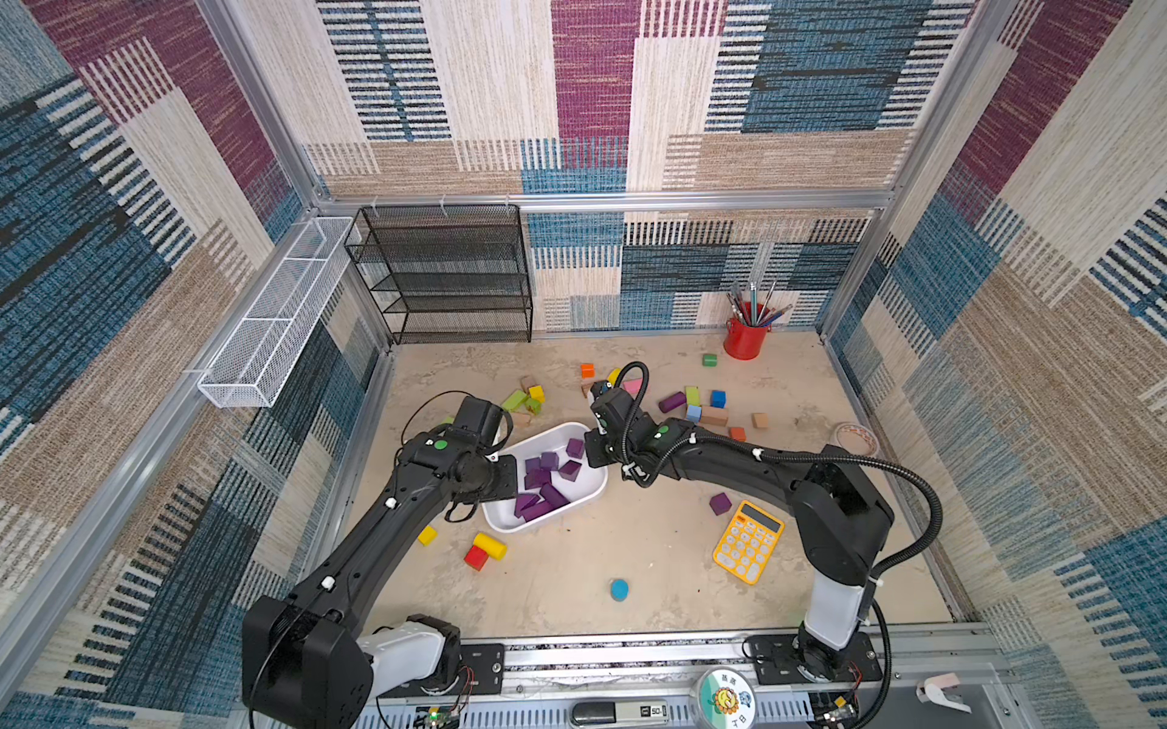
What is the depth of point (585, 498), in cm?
84.6
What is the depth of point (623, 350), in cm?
119.8
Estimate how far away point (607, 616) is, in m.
0.81
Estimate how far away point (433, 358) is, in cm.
119.9
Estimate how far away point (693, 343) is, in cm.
121.5
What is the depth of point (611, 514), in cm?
90.4
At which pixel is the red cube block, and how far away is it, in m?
(476, 557), 0.859 m
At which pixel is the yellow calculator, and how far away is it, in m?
(746, 547), 0.862 m
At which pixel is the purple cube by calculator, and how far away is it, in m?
(720, 506), 0.907 m
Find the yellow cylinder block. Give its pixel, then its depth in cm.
(498, 550), 85.5 cm
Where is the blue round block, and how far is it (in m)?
(620, 589), 0.813 m
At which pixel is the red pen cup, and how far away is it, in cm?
(744, 342), 116.8 cm
